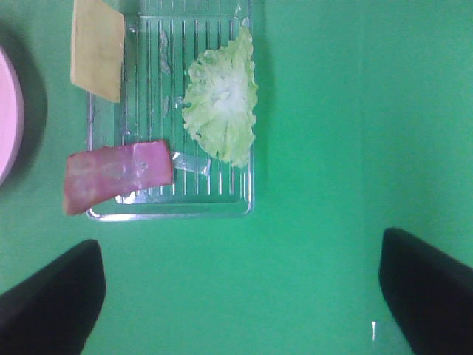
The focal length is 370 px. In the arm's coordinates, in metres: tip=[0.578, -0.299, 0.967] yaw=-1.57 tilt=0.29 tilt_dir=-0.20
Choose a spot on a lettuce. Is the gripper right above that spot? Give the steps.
Lettuce: at (220, 97)
Spot straight below the gripper: (216, 176)
Gap right in the picture ≈ 0.003 m
Gap up in the picture ≈ 0.073 m
Picture right, in the arm's axes = (cos(yaw), sin(yaw)) = (cos(-1.57), sin(-1.57)) = (0.001, -1.000)
Picture up, in the arm's axes = (-sin(yaw), cos(yaw)) = (1.000, 0.001)
Move = gap right × picture right + gap up × picture up = 0.003 × (0.001, -1.000) + 0.073 × (1.000, 0.001) = (0.073, -0.003) m
Goal = tip + move = (0.578, -0.299) + (0.073, -0.003) = (0.651, -0.302) m
Distance to move = √(0.073² + (-0.003)²) = 0.073 m
Lined up (within 0.02 m)? 0.073 ≥ 0.02, so no
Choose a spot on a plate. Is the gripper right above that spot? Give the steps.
Plate: at (12, 110)
Spot straight below the gripper: (216, 176)
Gap right in the picture ≈ -0.177 m
Gap up in the picture ≈ 0.058 m
Picture right, in the arm's axes = (cos(yaw), sin(yaw)) = (cos(-1.57), sin(-1.57)) = (0.001, -1.000)
Picture up, in the arm's axes = (-sin(yaw), cos(yaw)) = (1.000, 0.001)
Move = gap right × picture right + gap up × picture up = -0.177 × (0.001, -1.000) + 0.058 × (1.000, 0.001) = (0.058, 0.177) m
Goal = tip + move = (0.578, -0.299) + (0.058, 0.177) = (0.636, -0.122) m
Distance to move = √(0.058² + 0.177²) = 0.186 m
Lined up (within 0.02 m)? 0.186 ≥ 0.02, so no
